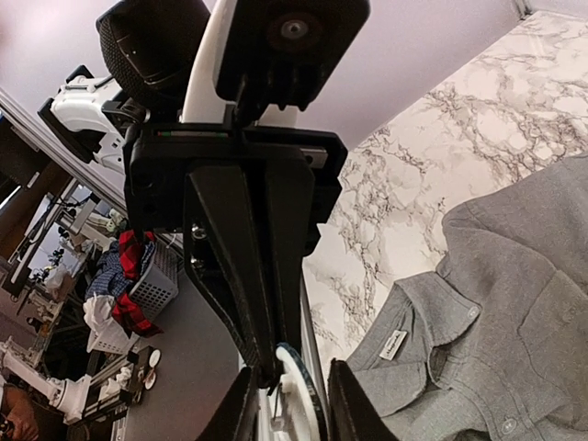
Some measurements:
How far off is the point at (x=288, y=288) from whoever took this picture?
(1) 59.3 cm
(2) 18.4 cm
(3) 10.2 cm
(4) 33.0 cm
(3)
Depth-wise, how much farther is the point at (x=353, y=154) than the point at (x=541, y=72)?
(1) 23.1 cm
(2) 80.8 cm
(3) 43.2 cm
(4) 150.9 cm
(1)
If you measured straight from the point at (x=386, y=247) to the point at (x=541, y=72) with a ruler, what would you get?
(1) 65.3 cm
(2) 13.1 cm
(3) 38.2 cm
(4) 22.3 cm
(3)
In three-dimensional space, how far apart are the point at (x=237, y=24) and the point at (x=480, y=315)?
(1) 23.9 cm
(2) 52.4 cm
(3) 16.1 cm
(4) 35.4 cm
(1)
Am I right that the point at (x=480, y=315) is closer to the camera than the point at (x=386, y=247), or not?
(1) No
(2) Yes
(2)
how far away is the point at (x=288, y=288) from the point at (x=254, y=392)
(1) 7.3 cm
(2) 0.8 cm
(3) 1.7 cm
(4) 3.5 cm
(4)
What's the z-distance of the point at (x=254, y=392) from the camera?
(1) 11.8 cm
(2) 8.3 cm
(2)
